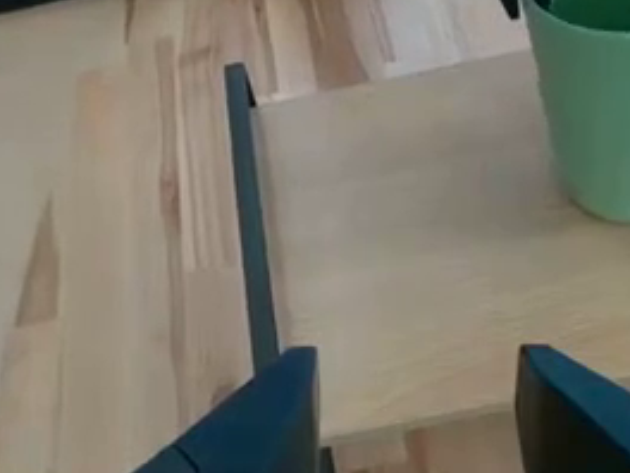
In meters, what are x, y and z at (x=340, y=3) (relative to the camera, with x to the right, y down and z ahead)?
(0.024, -0.210, 0.699)

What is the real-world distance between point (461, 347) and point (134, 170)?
0.375 metres

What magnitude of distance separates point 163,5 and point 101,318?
33.0 centimetres

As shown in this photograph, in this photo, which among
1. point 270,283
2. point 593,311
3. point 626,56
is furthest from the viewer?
point 270,283

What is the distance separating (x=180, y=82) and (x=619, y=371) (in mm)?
475

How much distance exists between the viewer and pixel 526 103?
41.1cm

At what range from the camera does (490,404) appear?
326mm

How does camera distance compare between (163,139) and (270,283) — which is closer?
(270,283)

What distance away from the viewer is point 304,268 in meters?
0.378

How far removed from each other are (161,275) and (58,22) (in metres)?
0.325

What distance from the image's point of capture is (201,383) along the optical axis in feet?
1.704

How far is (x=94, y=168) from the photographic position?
64.1cm

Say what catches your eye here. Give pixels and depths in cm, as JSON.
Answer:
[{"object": "tabletop", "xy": [53, 223], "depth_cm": 61.7}, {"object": "shelf", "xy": [409, 292], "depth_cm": 36.1}]

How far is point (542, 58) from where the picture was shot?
310mm

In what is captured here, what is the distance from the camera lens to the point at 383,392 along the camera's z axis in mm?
336

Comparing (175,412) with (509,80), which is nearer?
(509,80)

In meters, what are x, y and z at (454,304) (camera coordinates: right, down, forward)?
(0.065, 0.031, 0.354)

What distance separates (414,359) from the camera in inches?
13.48
